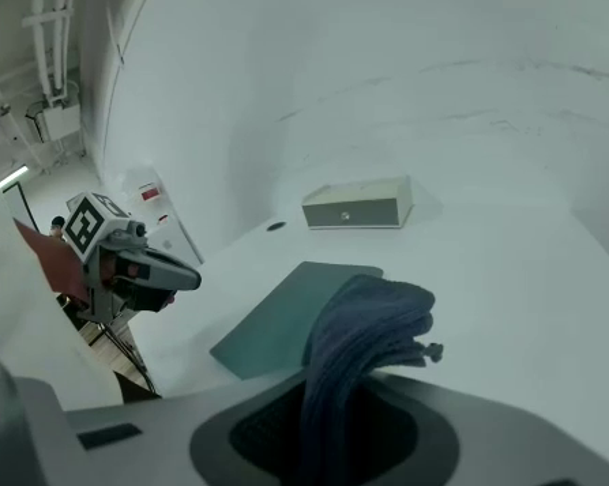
**Question:** Please report the distance between the lens and the surface at column 168, row 271. I need it in centimetres.
**Answer:** 22.9 centimetres

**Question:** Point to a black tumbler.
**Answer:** I don't see a black tumbler.

**Question:** How far away from the viewer does the cloth at column 361, row 328 sit (centimetres)?
**Answer:** 8.4 centimetres

